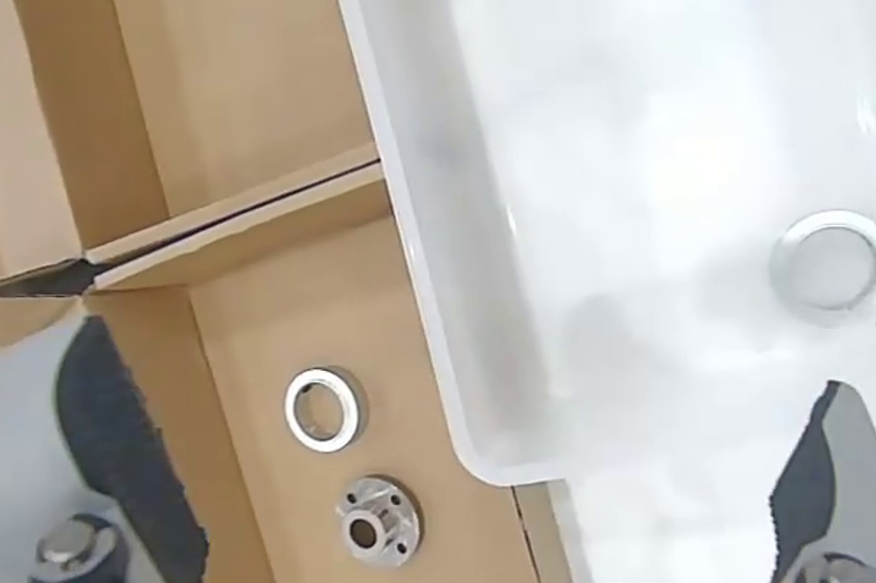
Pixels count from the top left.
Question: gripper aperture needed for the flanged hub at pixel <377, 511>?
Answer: roughly 1.9 inches

